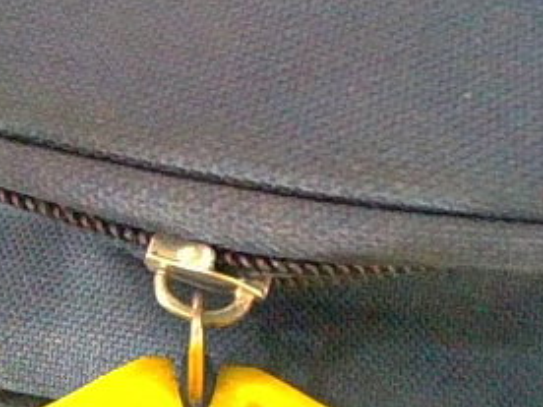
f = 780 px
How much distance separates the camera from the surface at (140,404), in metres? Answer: about 0.081 metres
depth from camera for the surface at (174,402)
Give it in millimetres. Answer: about 81 millimetres
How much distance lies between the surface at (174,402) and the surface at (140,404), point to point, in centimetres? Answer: about 0.3 centimetres
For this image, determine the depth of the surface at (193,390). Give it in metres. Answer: about 0.086 metres
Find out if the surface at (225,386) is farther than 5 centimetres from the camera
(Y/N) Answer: Y
